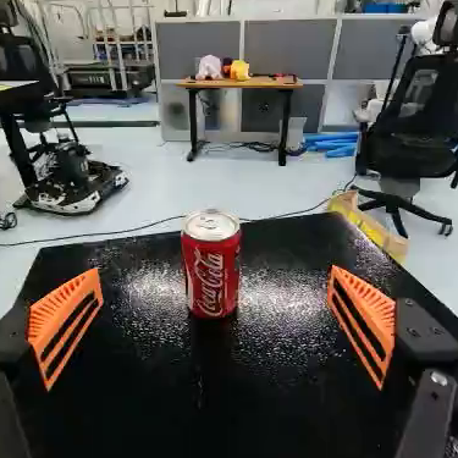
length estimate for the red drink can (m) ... 0.112
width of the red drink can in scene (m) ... 0.052
